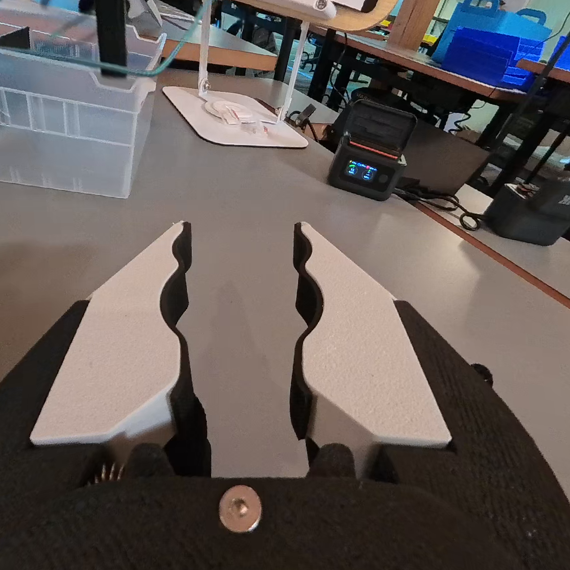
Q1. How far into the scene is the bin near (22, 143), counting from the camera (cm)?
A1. 24cm.

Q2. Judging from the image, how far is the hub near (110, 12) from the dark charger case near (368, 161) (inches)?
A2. 11in.

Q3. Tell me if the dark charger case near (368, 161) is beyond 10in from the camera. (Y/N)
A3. Y.

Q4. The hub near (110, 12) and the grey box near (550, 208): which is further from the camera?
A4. The grey box.

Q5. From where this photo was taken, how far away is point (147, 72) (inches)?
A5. 11in.

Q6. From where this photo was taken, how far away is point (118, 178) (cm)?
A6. 28cm.

